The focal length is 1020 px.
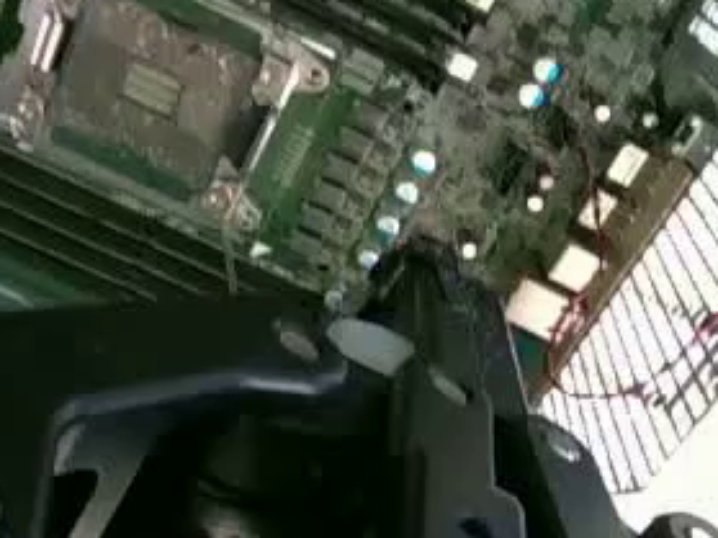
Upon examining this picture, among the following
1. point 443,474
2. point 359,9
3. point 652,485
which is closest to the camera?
point 443,474

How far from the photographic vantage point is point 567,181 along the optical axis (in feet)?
1.164

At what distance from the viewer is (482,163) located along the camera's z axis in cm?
35.7

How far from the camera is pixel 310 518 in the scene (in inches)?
4.38

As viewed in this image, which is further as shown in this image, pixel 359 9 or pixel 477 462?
pixel 359 9

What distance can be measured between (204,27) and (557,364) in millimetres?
162

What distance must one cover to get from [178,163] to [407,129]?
0.080 m

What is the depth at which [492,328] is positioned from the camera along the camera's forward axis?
0.150 metres

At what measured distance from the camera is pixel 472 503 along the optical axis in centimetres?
9.7

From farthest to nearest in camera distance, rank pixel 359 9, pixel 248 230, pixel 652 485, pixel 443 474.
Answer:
pixel 248 230 > pixel 359 9 > pixel 652 485 > pixel 443 474

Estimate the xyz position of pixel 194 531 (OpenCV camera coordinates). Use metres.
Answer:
(-0.018, 0.028, 0.108)

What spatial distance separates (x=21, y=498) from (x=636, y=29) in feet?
0.984

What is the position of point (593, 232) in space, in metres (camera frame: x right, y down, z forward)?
(0.079, -0.012, 0.347)

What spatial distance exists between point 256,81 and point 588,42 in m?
0.109

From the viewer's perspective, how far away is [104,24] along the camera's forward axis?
1.113 ft

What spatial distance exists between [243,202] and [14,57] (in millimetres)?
88

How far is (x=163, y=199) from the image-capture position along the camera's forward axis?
0.365m

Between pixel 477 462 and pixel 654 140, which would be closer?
pixel 477 462

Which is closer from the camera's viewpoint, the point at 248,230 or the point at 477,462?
the point at 477,462

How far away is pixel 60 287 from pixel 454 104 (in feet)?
0.522

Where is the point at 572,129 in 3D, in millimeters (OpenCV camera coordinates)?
(71, -45, 345)

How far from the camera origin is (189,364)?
4.02 inches

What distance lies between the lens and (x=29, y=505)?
0.249ft
